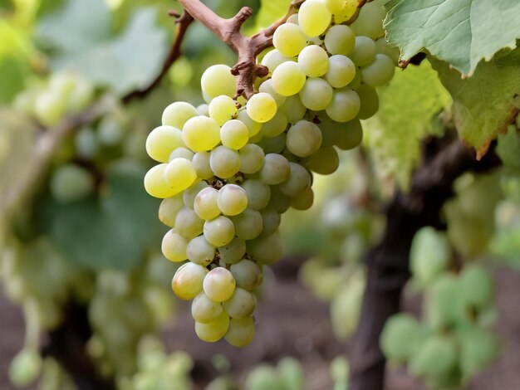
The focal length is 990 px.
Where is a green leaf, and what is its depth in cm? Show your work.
Location: (404, 119)
Edges: (385, 176), (426, 61)
Span in the image = √((426 − 385)² + (176 − 61)²) = 122 px
Real span ≈ 6.7 cm
Depth = focal length × real span / span in the image = 990 × 6.7 / 122 = 54.4 cm
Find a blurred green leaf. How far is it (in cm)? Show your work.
Location: (105, 224)
Edges: (50, 236), (156, 214)
Span in the image = √((156 − 50)² + (236 − 214)²) = 108 px
Real span ≈ 9.4 cm
Depth = focal length × real span / span in the image = 990 × 9.4 / 108 = 86.2 cm
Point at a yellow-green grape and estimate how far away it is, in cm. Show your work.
Location: (201, 134)
Edges: (182, 133), (219, 134)
Span in the image = √((219 − 182)² + (134 − 133)²) = 37 px
Real span ≈ 1.6 cm
Depth = focal length × real span / span in the image = 990 × 1.6 / 37 = 42.8 cm
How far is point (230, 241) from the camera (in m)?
0.44
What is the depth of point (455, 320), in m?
0.89
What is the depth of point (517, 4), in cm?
42.3
